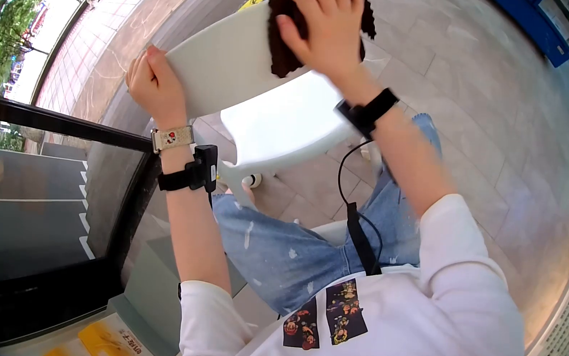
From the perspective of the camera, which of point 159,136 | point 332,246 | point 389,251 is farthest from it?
point 332,246

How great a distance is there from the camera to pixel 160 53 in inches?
7.03

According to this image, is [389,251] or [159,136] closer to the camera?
[159,136]

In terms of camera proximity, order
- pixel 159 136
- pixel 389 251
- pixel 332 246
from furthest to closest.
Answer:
pixel 332 246 → pixel 389 251 → pixel 159 136

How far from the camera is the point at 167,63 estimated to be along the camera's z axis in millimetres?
189

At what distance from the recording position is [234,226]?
529 millimetres

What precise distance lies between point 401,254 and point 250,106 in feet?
1.885

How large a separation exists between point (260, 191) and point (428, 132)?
79.1 cm

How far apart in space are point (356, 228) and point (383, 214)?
0.233 feet

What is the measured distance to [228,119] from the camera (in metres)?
0.635

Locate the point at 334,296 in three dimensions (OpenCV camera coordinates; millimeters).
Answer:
(77, 181, 299)

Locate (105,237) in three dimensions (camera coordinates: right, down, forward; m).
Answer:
(-1.441, 0.478, 1.297)

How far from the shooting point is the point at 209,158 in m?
0.311

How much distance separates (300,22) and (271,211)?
92.1 cm

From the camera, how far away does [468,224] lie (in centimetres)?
17.8

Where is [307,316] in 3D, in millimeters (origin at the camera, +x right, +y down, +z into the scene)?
(33, 192, 260)

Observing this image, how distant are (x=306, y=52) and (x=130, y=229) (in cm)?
160.1

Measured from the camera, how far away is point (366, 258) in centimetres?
39.8

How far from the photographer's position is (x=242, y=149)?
21.71 inches

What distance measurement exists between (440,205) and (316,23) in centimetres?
24.3

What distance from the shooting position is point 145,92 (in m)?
0.192

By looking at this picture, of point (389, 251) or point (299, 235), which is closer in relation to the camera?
point (389, 251)
